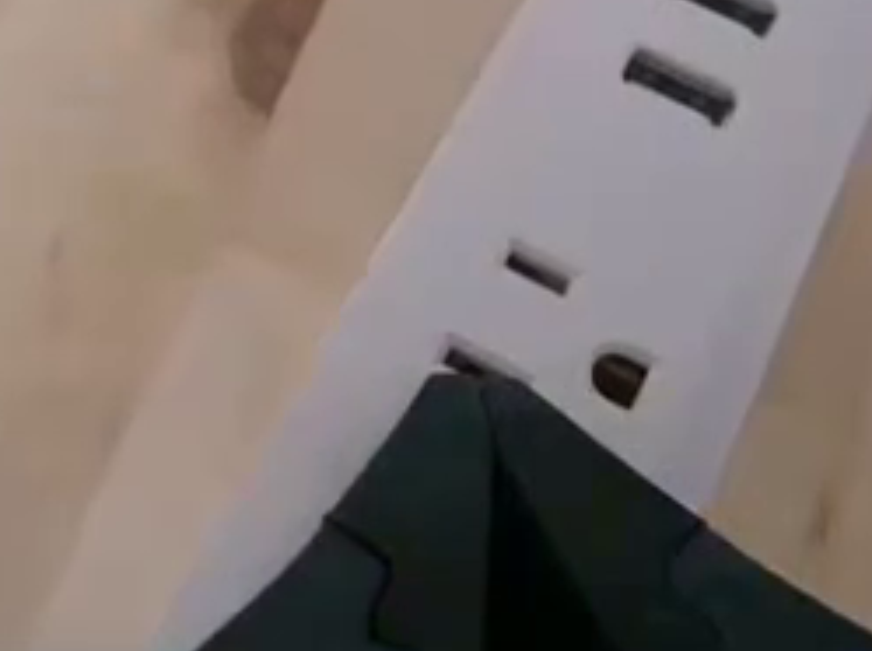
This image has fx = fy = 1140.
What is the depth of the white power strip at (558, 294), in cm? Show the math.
True size ~ 5.0 cm
Edge pixels: (404, 207), (748, 402)
Size in pixels = sqrt((748 - 404)**2 + (402 - 207)**2) = 395 px
Depth = focal length * true size / size in pixels = 1140 * 5.0 / 395 = 14.4 cm
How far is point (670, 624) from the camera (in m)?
0.062
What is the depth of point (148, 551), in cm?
13.1
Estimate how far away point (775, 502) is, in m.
0.137
